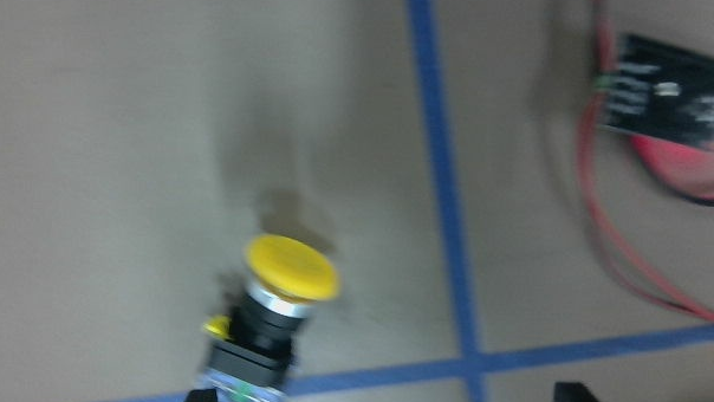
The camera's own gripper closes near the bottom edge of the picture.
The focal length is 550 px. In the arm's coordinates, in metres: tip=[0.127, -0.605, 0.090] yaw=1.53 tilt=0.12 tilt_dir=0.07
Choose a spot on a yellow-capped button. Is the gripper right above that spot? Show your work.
Yellow-capped button: at (284, 264)
Going straight down, the gripper lands at: (363, 276)
Gap right in the picture ≈ -0.036 m
Gap up in the picture ≈ 0.014 m
Picture right, in the arm's axes = (cos(yaw), sin(yaw)) = (cos(1.53), sin(1.53)) = (0.041, 0.999)
Picture up, in the arm's axes = (-sin(yaw), cos(yaw)) = (-0.999, 0.041)
Move = gap right * picture right + gap up * picture up = -0.036 * (0.041, 0.999) + 0.014 * (-0.999, 0.041) = (-0.015, -0.035) m
New position = tip + move = (0.127, -0.605) + (-0.015, -0.035) = (0.112, -0.640) m
Length of the move = sqrt((-0.015)^2 + (-0.035)^2) = 0.038 m
Lined up (within 0.02 m)? 0.038 >= 0.02, so no
